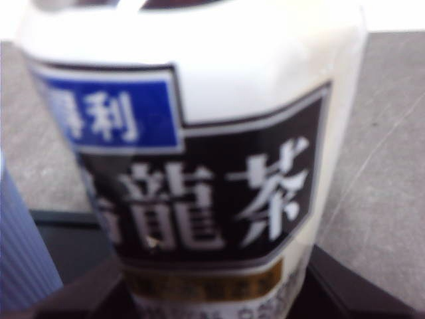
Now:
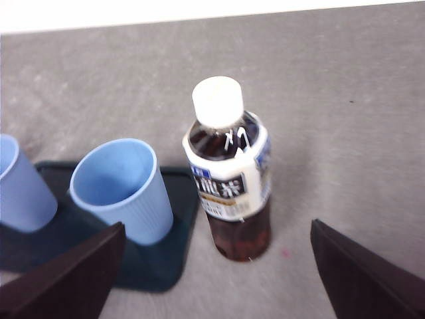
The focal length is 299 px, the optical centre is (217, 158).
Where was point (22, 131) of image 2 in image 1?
out of view
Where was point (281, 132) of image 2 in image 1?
hidden
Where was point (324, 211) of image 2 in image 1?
hidden
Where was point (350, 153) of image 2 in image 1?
[396, 195]
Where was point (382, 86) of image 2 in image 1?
[408, 107]
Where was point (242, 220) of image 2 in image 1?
out of view
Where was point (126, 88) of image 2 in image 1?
hidden
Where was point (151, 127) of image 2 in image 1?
hidden
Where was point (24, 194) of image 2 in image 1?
out of view
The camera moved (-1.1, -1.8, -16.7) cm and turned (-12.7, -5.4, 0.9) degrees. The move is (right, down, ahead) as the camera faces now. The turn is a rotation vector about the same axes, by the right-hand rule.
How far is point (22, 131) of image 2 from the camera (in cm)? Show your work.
Same point in image 1: out of view, so can't triangulate
Estimated depth ≈ 49.8 cm
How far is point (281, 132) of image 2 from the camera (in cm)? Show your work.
Same point in image 1: hidden, so can't triangulate
Estimated depth ≈ 42.5 cm
